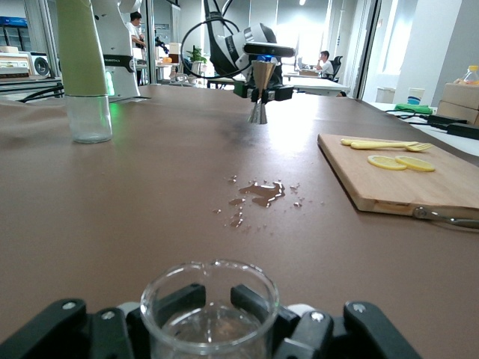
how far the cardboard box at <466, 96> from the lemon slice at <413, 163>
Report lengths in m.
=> 0.732 meters
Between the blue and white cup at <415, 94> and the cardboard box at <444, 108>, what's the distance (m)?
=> 0.393 meters
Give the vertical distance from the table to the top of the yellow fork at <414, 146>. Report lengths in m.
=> 0.027 meters
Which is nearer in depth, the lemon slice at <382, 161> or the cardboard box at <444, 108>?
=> the lemon slice
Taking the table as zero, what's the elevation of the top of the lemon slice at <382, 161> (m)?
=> 0.023 meters
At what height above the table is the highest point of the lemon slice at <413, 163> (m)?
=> 0.026 meters
